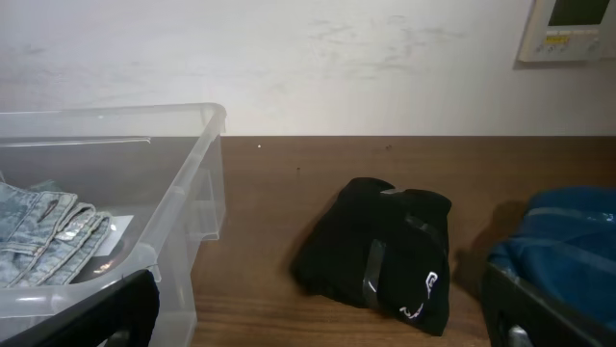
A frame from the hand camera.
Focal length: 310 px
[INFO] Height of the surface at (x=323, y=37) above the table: 7.3 inches
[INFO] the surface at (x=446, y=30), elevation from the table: 7.7 inches
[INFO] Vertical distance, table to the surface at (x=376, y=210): 2.2 inches
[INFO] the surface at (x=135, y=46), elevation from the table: 6.9 inches
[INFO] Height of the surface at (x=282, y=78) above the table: 4.6 inches
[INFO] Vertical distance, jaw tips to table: 6.8 inches
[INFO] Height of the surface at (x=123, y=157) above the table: 3.3 inches
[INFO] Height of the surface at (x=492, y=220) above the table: 0.0 inches
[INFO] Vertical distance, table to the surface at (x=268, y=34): 7.5 inches
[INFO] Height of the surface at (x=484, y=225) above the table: 0.0 inches
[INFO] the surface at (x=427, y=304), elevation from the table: 1.3 inches
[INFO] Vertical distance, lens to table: 9.9 inches
